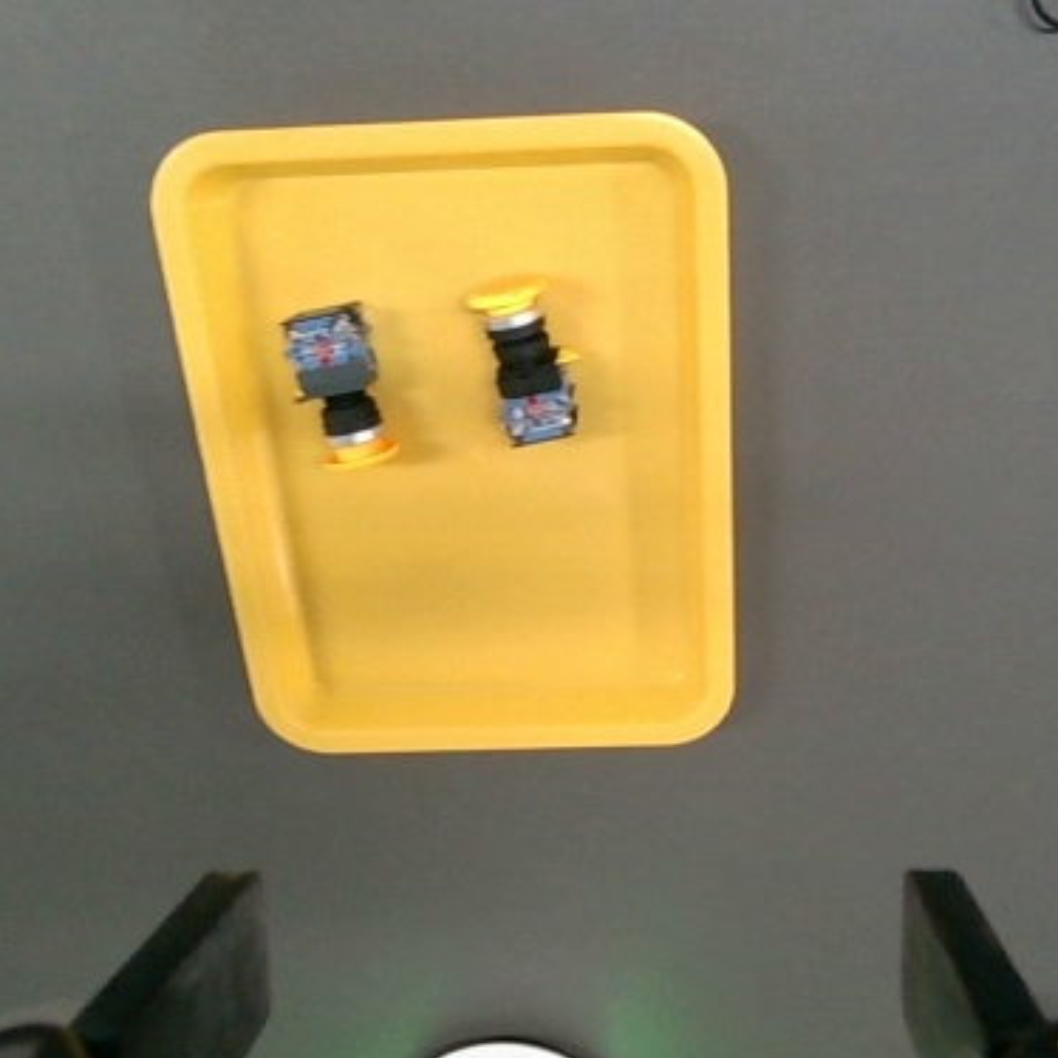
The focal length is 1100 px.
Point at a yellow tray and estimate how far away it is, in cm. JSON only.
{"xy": [462, 592], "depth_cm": 61.1}
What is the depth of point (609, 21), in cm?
49.8
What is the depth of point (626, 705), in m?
0.621
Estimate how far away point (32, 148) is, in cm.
52.5
